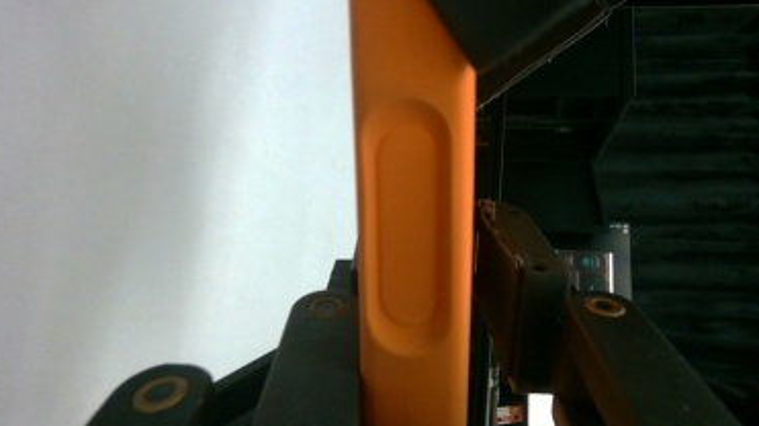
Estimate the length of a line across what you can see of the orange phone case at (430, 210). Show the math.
Real size ≈ 1.3 cm
Edge pixels: (358, 212), (470, 209)
Size in pixels = √((470 - 358)² + (212 - 209)²) = 112 px
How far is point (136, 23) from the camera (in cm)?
16.1
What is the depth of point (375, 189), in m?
0.05
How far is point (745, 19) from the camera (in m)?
2.56
